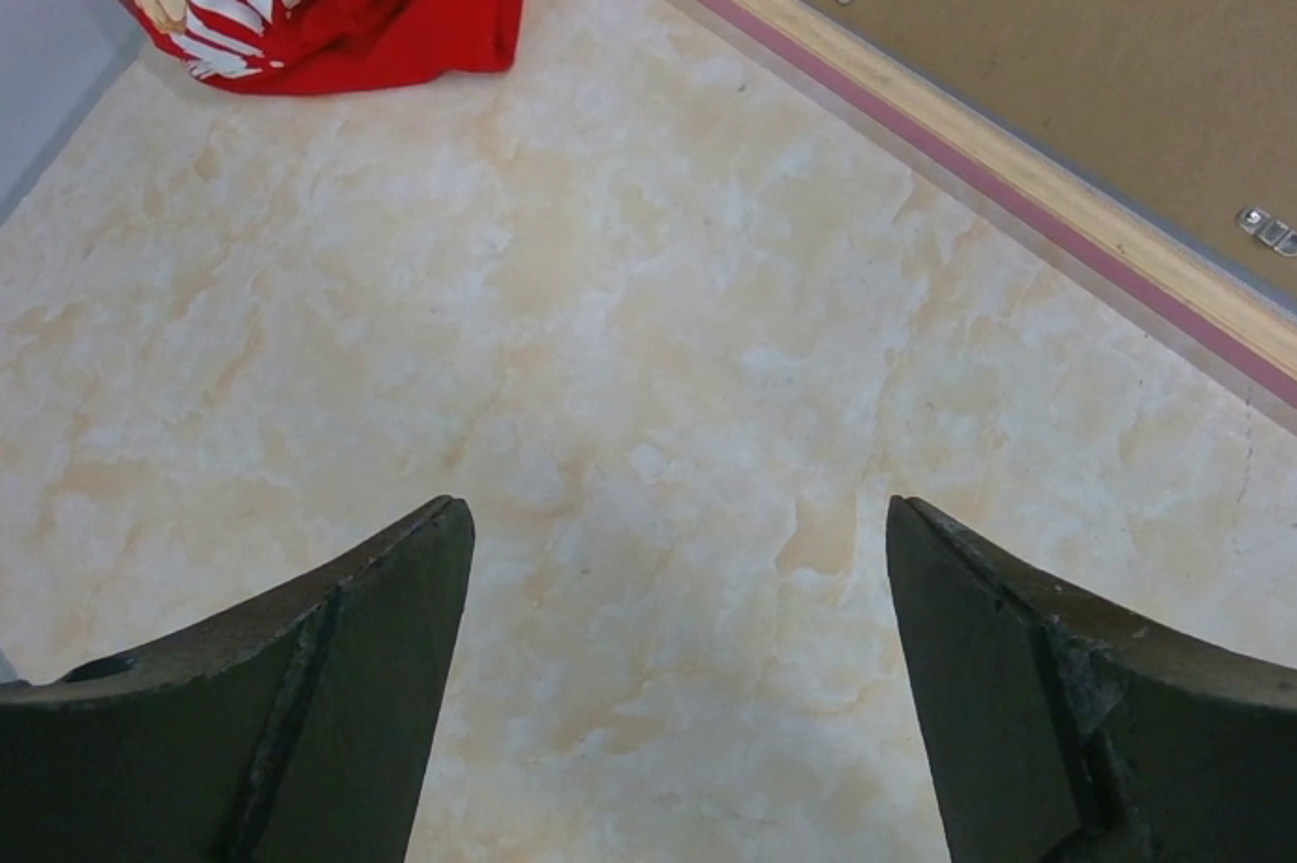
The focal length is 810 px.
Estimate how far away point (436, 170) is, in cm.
39.4
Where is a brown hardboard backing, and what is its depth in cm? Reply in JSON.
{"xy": [1226, 86], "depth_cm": 31.3}
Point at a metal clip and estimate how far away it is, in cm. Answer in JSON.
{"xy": [1277, 236], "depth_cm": 30.0}
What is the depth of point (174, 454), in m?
0.408
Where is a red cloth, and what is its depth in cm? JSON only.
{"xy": [385, 27], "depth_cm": 38.5}
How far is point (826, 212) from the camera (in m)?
0.345
